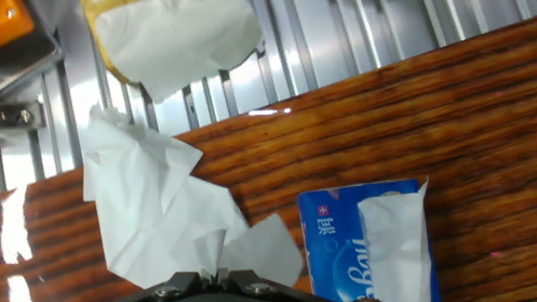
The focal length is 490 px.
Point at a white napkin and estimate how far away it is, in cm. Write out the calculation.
Location: (393, 219)
Edges: (370, 266), (430, 262)
Size in the image = √((430 - 370)² + (266 - 262)²) = 60 px
True size ≈ 4.4 cm
Distance from the camera = focal length × true size / size in the image = 490 × 4.4 / 60 = 35.9 cm
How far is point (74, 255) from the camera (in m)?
0.459
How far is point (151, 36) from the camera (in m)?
0.424
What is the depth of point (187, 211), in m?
0.440
